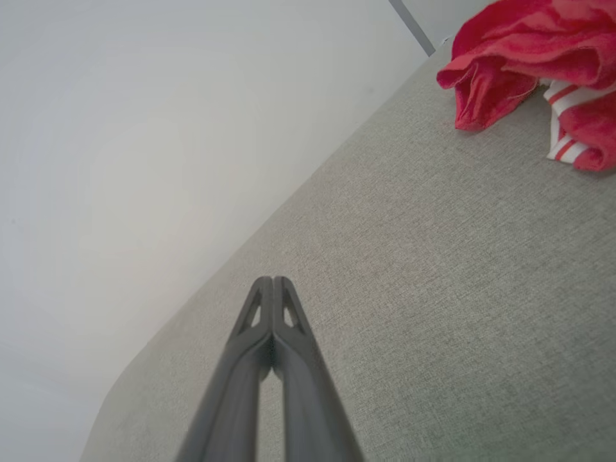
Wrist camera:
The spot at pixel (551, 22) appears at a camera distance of 18 cm.
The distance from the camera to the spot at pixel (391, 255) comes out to 23 cm.
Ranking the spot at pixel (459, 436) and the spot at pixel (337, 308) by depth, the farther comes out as the spot at pixel (337, 308).
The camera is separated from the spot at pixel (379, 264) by 23 cm.
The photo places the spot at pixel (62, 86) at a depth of 45 cm.
